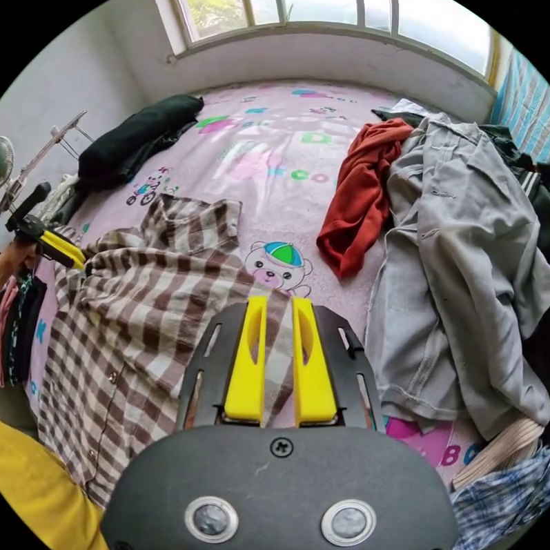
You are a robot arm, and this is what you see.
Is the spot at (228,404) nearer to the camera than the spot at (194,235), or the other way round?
The spot at (228,404).

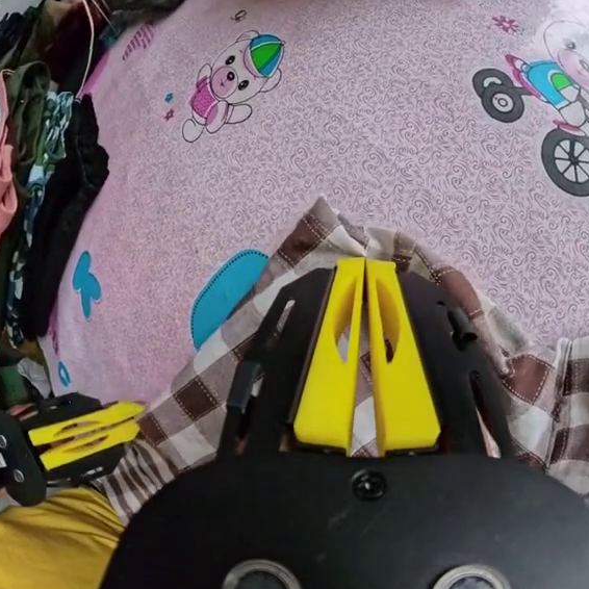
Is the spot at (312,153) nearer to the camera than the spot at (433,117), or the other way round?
The spot at (433,117).

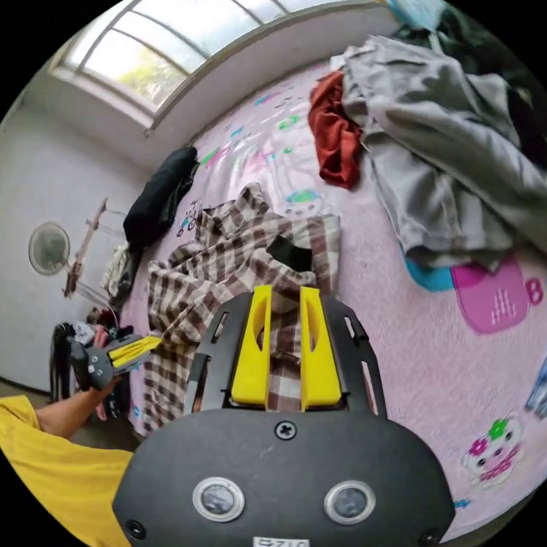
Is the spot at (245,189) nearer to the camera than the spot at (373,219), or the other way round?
The spot at (373,219).

